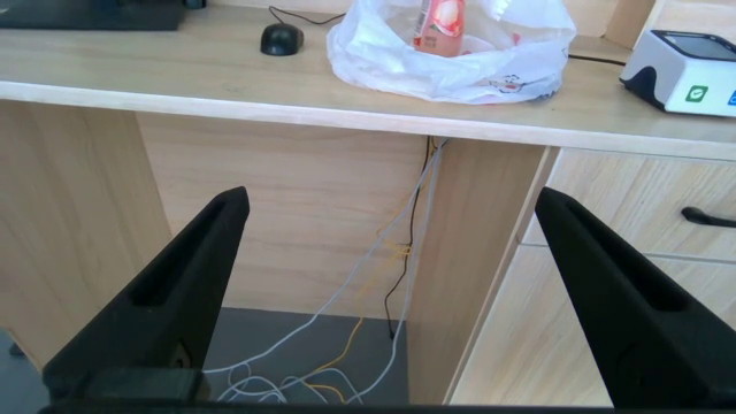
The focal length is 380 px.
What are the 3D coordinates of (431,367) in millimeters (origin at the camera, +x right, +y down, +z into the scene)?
(159, 338, 839)

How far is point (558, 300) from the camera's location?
0.52 m

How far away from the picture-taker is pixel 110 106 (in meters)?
0.39

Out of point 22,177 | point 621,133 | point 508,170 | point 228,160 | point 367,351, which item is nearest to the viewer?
point 621,133

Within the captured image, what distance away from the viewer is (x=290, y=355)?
1170 millimetres

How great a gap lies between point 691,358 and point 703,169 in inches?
18.22

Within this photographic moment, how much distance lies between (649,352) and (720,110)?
1.660 feet

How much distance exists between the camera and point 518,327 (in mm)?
550

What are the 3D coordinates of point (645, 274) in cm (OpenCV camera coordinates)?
(7.0, 1.4, 9.0)

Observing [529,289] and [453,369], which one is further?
[453,369]

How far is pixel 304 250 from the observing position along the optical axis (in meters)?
1.12

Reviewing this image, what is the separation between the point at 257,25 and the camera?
0.62 meters

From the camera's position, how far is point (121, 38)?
531 mm

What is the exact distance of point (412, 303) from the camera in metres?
1.13

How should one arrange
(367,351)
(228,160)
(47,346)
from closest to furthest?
(47,346) → (228,160) → (367,351)

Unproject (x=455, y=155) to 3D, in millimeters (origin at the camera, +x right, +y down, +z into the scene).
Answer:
(188, -119, 744)

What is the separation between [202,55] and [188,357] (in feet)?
1.65

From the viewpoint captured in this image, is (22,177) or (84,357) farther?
(22,177)

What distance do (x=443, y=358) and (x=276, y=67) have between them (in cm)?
60.6

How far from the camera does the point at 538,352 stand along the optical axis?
1.904 feet

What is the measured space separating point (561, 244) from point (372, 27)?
0.932 ft

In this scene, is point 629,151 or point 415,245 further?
point 415,245

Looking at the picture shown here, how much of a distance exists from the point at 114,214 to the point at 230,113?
2.142 feet
